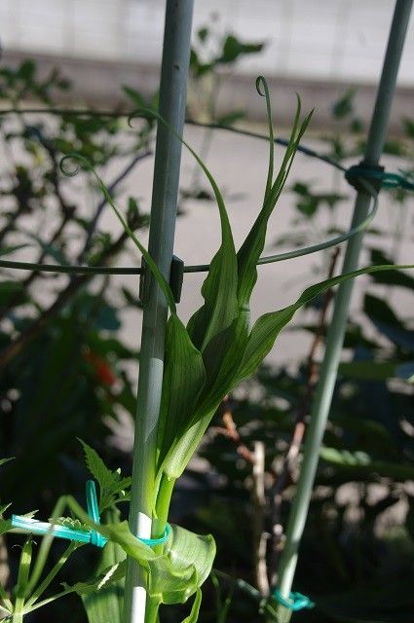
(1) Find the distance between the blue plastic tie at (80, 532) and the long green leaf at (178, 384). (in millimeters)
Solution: About 70 millimeters, straight-line.
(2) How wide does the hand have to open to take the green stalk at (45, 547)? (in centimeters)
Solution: Looks like 0.3 centimeters.
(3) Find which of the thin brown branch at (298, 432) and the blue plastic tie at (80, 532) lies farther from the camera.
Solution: It's the thin brown branch.
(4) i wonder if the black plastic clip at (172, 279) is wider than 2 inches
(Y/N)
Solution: N.
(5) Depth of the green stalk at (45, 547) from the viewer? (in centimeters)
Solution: Depth: 39.6 centimeters.
